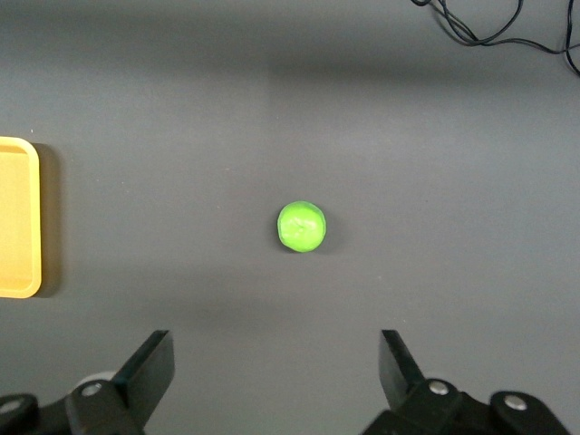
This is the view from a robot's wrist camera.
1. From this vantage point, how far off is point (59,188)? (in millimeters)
590
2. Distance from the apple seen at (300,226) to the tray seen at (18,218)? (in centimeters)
49.1
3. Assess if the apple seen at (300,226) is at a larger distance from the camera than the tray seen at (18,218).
No.
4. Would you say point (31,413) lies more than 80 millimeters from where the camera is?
Yes.
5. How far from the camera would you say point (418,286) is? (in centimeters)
58.5
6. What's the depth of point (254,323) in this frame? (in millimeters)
604
